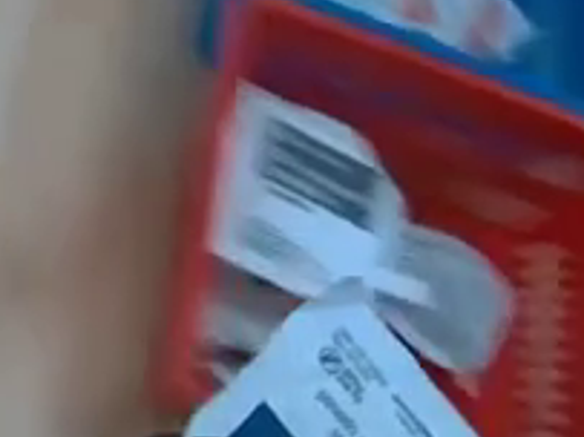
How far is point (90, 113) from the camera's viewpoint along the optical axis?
280mm

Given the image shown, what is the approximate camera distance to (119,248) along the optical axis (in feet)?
0.884

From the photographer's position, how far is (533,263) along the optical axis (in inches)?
13.13

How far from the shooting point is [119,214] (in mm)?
273

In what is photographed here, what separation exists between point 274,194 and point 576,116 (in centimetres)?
9.7

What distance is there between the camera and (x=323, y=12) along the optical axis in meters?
0.261

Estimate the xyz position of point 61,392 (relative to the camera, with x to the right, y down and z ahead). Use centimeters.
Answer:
(-6.3, 4.7, 24.5)

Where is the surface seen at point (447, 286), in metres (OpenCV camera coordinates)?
(0.046, 0.022, 0.305)

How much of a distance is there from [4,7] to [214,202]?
0.339ft

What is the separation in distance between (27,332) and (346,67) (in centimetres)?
11.4

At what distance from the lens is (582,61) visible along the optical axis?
35.2 cm

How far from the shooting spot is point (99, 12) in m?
0.295

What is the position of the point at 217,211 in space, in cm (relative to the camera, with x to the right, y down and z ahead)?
(-1.9, -0.2, 22.8)

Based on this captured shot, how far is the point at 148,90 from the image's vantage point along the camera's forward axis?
0.294 meters

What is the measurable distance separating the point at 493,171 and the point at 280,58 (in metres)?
0.084

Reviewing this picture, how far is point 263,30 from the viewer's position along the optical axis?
0.256 metres
